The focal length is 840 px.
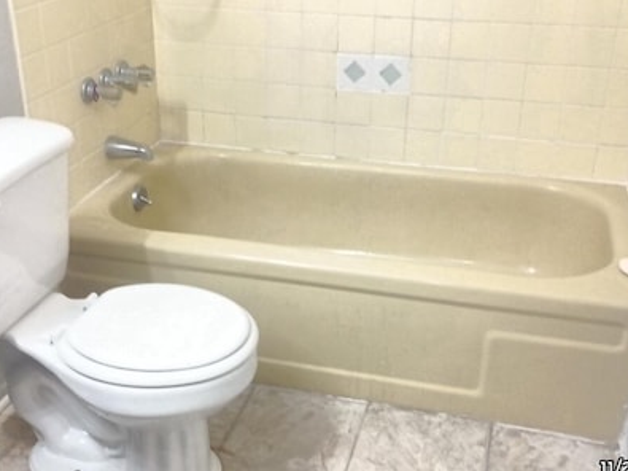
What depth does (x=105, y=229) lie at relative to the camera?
2.21 m

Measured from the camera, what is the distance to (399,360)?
2143mm

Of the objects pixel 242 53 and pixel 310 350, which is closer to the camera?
pixel 310 350

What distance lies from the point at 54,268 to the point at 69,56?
628 mm

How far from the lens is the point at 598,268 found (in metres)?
2.33

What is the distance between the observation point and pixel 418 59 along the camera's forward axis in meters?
2.49

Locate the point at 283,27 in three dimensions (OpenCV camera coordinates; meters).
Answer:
(-0.09, -0.63, 2.56)

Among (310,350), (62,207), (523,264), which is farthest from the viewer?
(523,264)

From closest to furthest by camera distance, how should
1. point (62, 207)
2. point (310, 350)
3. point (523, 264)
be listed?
point (62, 207)
point (310, 350)
point (523, 264)

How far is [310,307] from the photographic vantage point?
2.14 metres

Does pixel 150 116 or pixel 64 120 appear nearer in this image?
pixel 64 120

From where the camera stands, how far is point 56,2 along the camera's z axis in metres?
2.10

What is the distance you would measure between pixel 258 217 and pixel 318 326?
686 millimetres

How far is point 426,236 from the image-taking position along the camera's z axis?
2646 millimetres

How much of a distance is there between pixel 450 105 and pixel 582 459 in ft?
3.53

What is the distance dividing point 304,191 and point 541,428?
1041mm

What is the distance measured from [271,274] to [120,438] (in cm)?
54

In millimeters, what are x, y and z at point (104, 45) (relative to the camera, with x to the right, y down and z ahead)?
(-594, -537, 2355)

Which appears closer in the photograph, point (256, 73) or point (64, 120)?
point (64, 120)

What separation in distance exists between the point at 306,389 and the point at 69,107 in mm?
985

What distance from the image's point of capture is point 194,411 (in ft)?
5.36

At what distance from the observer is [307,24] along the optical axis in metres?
2.53

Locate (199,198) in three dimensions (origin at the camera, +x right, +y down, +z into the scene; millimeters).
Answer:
(-376, -123, 2742)
